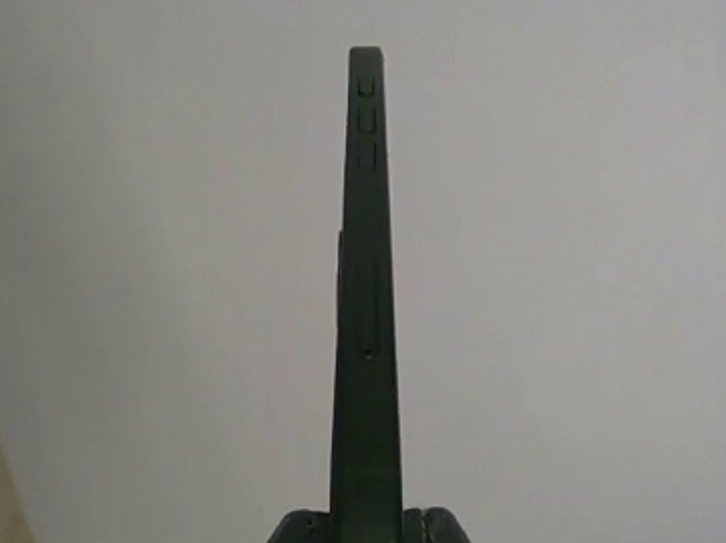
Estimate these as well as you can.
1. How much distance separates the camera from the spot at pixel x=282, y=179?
21.8 in
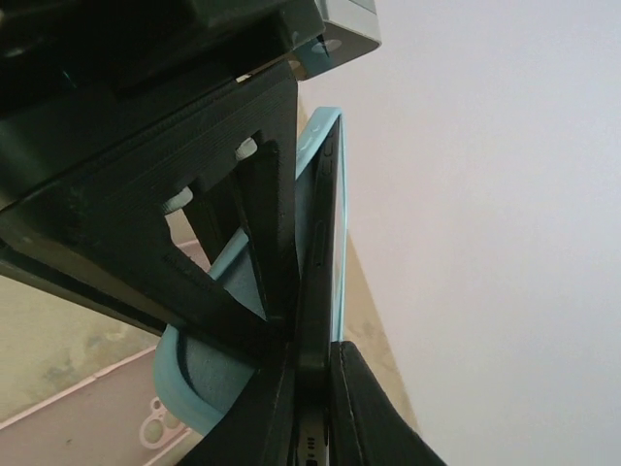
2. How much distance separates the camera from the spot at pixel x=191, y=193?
2.7 in
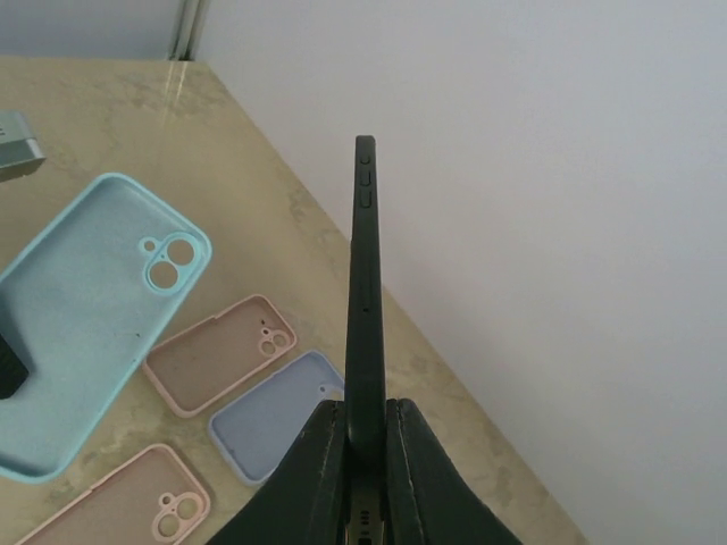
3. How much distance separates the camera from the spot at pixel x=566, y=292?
18.6 in
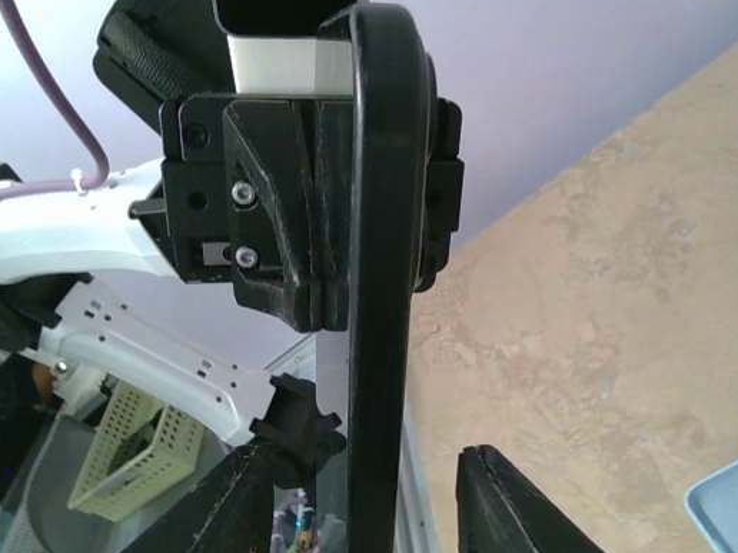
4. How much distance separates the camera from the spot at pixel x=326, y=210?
4.7 in
